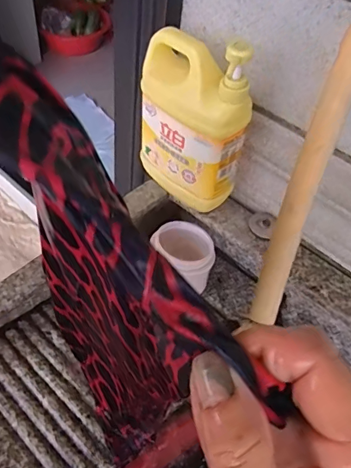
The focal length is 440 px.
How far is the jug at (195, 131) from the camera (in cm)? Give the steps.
Endpoints: (237, 40), (201, 212)
Physical size ≈ 22.9 cm
Size in the image = sqrt((237 - 201)^2 + (212 - 40)^2) = 176 px
Depth = focal length * physical size / size in the image = 440 * 22.9 / 176 = 57.2 cm
